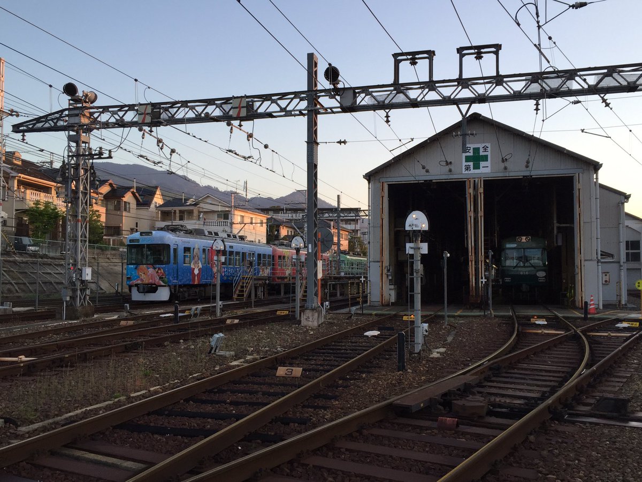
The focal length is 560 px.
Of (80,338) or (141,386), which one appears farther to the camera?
(80,338)

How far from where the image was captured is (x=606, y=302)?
28188 mm

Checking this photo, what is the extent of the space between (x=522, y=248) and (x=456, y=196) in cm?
441

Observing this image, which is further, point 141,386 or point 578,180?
point 578,180

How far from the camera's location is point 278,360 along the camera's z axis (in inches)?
385

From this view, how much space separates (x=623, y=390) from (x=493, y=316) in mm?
12481

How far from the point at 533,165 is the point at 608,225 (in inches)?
516

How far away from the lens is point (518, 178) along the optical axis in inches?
1017

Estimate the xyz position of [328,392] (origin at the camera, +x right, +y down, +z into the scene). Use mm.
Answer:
(98, 2050, 7578)

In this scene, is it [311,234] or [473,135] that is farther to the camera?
[473,135]

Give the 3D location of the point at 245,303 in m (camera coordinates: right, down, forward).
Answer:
(-3.66, 3.02, 27.03)

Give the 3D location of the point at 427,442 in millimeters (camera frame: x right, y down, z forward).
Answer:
(1031, 1945, 5395)

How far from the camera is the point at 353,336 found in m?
14.2

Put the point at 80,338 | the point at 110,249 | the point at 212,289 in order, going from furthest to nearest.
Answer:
the point at 110,249 > the point at 212,289 > the point at 80,338

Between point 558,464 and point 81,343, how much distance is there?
10.5 meters

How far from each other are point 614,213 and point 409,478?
33.9 m

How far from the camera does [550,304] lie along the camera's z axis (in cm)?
3053

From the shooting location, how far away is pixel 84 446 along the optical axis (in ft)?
17.2

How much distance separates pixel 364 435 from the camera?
5.61 metres

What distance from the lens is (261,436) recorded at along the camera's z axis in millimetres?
5480

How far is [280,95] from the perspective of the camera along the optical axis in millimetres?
16906

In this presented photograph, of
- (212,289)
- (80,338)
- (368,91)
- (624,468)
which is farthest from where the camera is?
(212,289)

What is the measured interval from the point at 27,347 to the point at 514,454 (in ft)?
31.5
